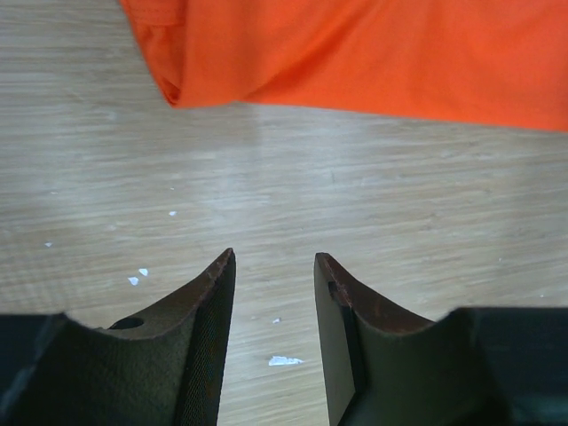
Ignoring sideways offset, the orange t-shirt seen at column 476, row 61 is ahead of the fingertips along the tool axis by 6 in.
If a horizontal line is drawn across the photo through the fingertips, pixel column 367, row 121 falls above it.
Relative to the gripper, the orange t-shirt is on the right.
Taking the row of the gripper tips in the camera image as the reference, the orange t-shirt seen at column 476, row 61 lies above it.
